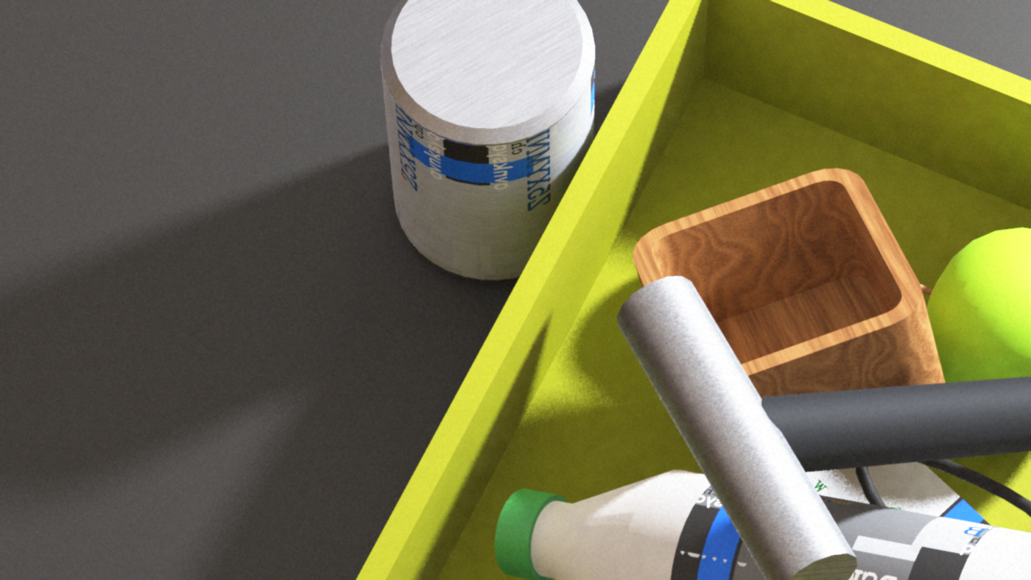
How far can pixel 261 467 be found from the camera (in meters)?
1.24

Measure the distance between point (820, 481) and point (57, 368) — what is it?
0.28 m

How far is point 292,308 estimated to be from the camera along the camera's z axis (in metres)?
1.27

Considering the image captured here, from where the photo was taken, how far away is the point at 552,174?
121.4cm

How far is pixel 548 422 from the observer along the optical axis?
124.5 centimetres

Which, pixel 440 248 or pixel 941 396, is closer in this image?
pixel 941 396

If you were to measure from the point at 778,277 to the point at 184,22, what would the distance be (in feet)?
0.86

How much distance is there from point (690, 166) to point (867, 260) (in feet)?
0.35

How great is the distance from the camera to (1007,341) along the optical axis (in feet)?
3.89

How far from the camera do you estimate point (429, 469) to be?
115.9 cm

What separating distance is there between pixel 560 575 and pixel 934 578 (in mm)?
142

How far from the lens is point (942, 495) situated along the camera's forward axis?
1210mm

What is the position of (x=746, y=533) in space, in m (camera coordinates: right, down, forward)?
(0.069, 0.073, 1.041)

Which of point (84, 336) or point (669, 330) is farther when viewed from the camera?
point (84, 336)

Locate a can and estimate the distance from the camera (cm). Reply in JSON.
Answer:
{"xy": [485, 124], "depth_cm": 117.8}

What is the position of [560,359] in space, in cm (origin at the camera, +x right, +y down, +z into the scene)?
(1.6, 2.5, 125.7)

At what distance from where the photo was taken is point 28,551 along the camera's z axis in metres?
1.23
